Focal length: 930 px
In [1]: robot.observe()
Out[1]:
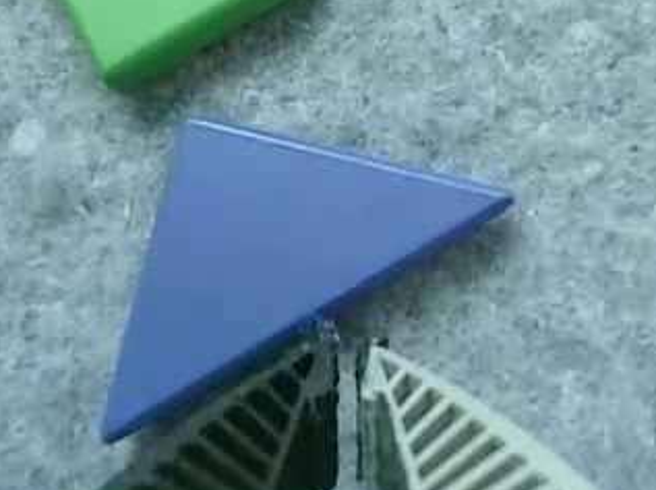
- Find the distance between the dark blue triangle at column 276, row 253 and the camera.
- About 12.8 centimetres
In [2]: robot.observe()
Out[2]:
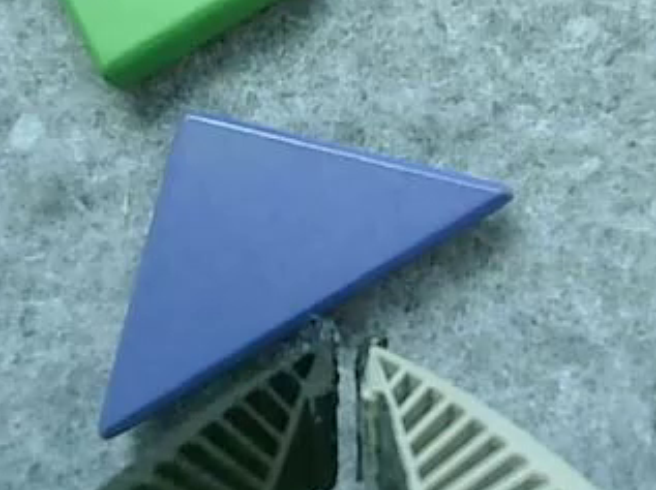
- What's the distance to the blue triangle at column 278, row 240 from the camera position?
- About 12.8 centimetres
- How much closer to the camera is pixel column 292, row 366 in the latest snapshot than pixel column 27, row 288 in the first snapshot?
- 2.1 centimetres
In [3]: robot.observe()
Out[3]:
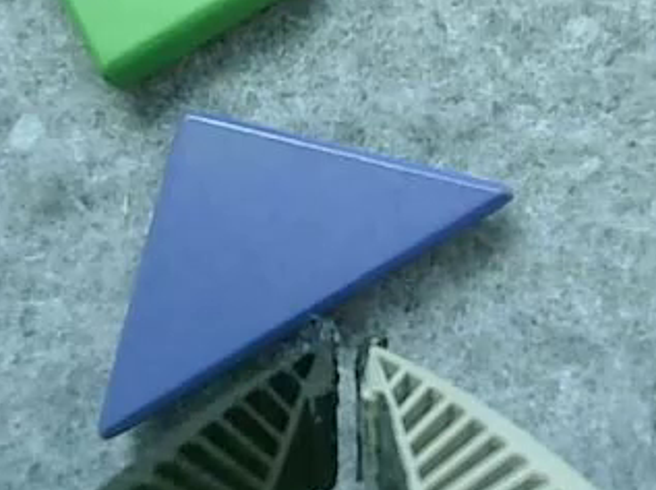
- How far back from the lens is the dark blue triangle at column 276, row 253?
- About 12.8 centimetres
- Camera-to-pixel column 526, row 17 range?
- About 13.5 centimetres
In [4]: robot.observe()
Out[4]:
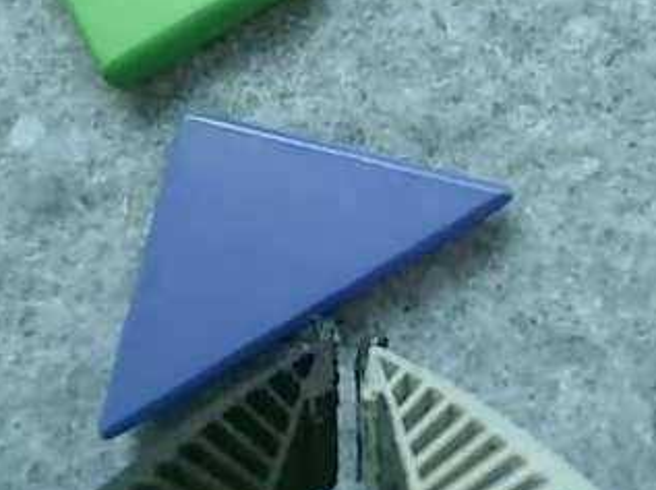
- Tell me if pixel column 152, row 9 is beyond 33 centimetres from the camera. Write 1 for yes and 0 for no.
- 0
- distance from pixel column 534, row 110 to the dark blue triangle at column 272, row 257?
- About 4.3 centimetres
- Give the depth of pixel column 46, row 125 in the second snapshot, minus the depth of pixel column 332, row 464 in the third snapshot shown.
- 2.6 centimetres
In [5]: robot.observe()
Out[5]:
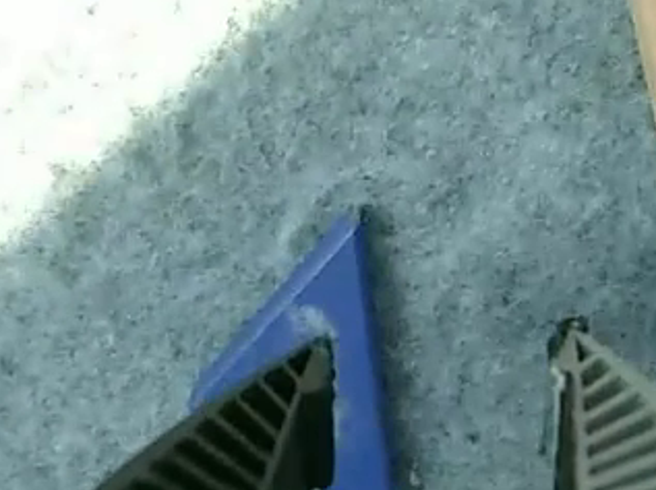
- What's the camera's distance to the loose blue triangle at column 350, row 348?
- About 16.2 centimetres
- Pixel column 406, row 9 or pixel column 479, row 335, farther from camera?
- Pixel column 479, row 335
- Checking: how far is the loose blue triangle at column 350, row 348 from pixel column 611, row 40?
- About 6.7 centimetres
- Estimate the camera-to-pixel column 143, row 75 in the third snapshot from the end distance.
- About 13.8 centimetres
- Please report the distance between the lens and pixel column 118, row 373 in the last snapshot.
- About 17.5 centimetres
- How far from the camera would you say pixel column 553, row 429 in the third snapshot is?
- About 12.9 centimetres
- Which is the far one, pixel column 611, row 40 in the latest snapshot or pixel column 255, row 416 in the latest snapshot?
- Pixel column 611, row 40 in the latest snapshot
